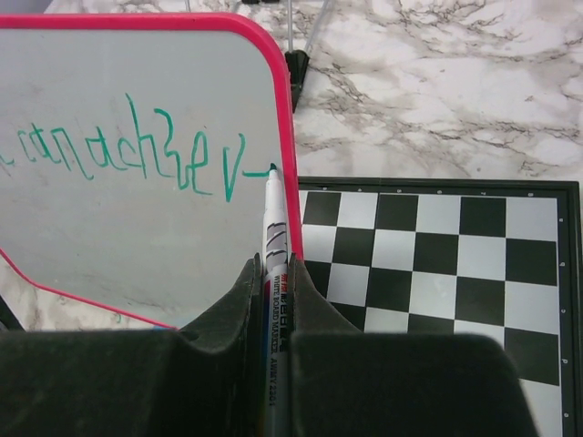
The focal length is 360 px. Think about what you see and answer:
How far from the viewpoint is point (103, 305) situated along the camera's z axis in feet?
1.223

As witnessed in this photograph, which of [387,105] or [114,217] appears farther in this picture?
[387,105]

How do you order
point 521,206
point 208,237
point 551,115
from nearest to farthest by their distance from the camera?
point 208,237, point 521,206, point 551,115

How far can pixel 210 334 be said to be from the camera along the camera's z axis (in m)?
0.077

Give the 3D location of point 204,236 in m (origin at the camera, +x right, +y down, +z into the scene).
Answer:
(-0.057, 0.010, 0.229)

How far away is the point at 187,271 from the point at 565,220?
0.300 meters

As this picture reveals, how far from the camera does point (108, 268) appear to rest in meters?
0.311

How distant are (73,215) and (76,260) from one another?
0.073 m

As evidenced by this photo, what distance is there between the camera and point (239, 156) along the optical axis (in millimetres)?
173

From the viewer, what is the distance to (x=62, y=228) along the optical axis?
0.964 feet

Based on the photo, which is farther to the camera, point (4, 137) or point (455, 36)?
point (455, 36)

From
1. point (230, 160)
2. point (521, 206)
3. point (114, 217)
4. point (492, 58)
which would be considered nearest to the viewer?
point (230, 160)

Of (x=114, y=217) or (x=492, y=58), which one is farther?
(x=492, y=58)

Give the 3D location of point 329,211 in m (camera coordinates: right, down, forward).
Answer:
(0.035, -0.009, 0.355)

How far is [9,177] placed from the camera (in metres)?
0.270

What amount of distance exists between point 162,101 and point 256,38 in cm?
5.9

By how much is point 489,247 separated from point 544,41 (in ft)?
0.738

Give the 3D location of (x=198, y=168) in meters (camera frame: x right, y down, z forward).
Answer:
(-0.051, -0.027, 0.190)

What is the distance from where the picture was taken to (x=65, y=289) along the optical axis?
384mm

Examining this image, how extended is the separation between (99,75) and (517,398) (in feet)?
0.663

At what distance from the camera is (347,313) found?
0.320m

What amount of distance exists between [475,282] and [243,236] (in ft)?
0.652

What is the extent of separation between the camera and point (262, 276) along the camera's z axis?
130mm
